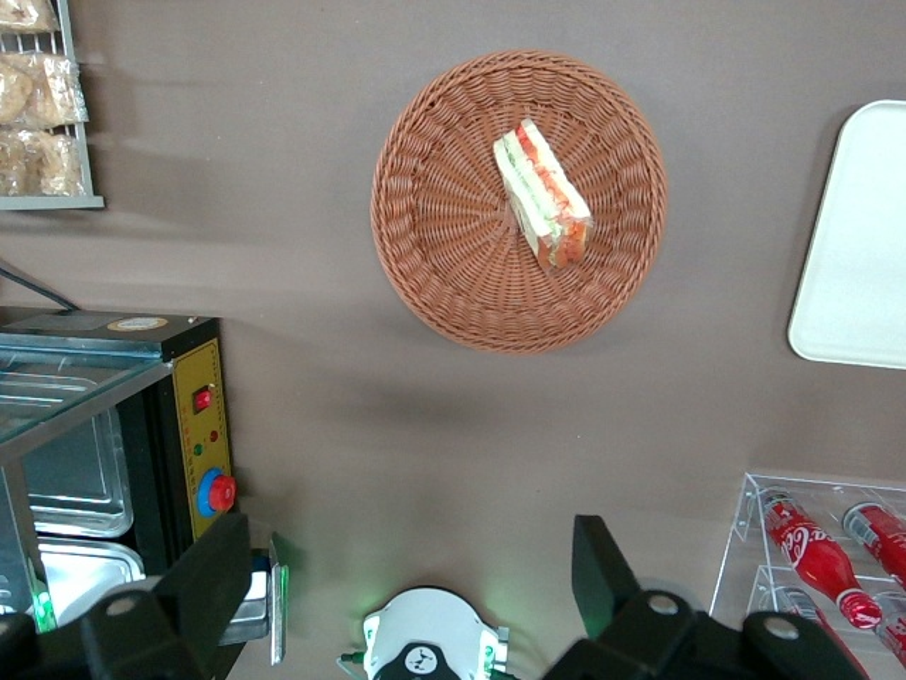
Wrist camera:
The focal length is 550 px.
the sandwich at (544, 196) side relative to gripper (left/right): Right
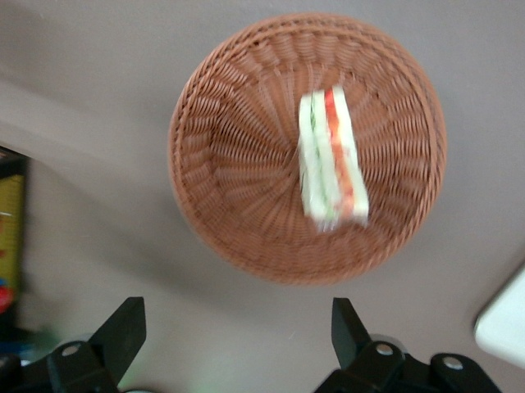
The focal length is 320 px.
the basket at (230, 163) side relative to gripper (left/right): Left
